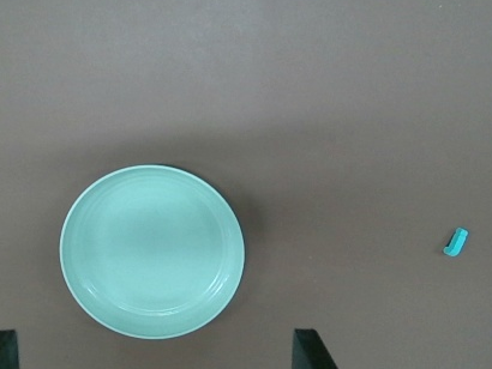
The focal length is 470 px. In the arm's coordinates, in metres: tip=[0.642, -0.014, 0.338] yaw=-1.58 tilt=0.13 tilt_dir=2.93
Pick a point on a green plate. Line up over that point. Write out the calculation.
Green plate: at (151, 240)
Spot straight below the gripper: (185, 153)
Error right in the picture: about -0.038 m
Error up in the picture: about -0.096 m
Picture right, in the arm's axes = (cos(yaw), sin(yaw)) = (cos(-1.58), sin(-1.58)) = (-0.009, -1.000)
Picture up, in the arm's axes = (-sin(yaw), cos(yaw)) = (1.000, -0.009)
Move = error right * picture right + error up * picture up = -0.038 * (-0.009, -1.000) + (-0.096) * (1.000, -0.009) = (-0.096, 0.039) m
New position = tip + move = (0.642, -0.014) + (-0.096, 0.039) = (0.546, 0.025) m
Distance to move = sqrt((-0.096)^2 + 0.039^2) = 0.104 m
Lined up before moving (within 0.02 m)? 0.104 >= 0.02, so no
